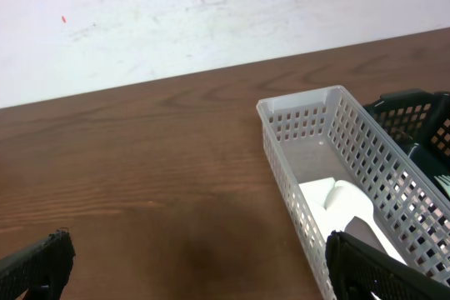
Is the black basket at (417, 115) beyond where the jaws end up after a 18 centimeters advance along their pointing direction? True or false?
True.
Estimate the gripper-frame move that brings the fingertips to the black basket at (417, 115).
Using the gripper's own axes, the move from the fingertips to the black basket at (417, 115) is 29.9 centimeters right, 4.5 centimeters down and 27.6 centimeters forward.
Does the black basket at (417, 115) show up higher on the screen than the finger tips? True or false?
True.
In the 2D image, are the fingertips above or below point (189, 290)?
In the 2D image, the fingertips are above point (189, 290).
